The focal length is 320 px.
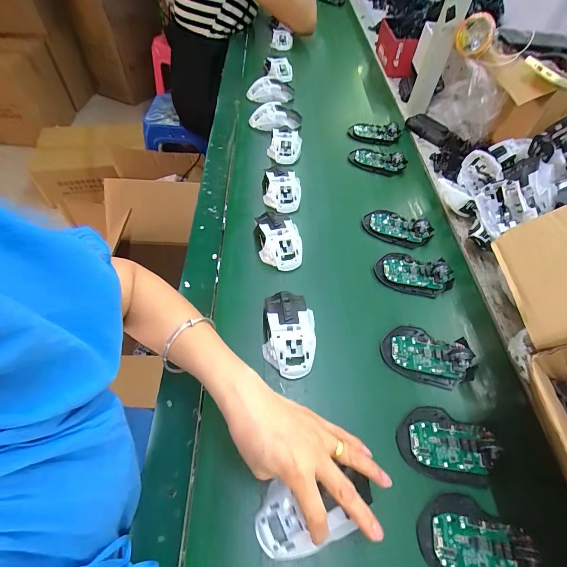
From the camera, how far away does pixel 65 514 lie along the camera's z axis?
19.2cm

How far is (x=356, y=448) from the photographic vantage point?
29.6cm

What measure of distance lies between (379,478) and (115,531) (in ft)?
0.713

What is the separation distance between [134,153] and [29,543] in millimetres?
1206

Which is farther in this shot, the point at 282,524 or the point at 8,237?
the point at 282,524

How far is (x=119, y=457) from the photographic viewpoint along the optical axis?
0.242 metres

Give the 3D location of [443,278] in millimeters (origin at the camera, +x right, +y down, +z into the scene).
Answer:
(240, -7, 482)

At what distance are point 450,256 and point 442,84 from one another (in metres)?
0.457

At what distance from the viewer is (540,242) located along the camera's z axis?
0.351 m

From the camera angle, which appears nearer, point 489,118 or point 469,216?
point 469,216

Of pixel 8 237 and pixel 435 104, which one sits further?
pixel 435 104

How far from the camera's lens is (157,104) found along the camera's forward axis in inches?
44.54

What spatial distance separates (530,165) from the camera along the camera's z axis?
1.727 feet

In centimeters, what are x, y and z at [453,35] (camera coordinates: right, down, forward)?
(34.2, -49.9, 64.7)

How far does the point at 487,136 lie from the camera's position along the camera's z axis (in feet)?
2.261

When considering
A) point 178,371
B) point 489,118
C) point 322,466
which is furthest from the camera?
point 489,118

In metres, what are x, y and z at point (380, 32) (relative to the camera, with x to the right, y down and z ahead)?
(0.296, -0.760, 0.975)

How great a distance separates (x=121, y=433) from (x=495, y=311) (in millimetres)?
500

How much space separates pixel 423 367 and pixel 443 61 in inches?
26.28

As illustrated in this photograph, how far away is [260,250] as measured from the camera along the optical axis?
0.498m

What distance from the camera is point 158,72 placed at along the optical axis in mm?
1385

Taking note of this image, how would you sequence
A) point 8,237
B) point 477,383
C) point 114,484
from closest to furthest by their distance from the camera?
point 8,237 < point 114,484 < point 477,383

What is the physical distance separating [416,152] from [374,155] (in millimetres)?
131
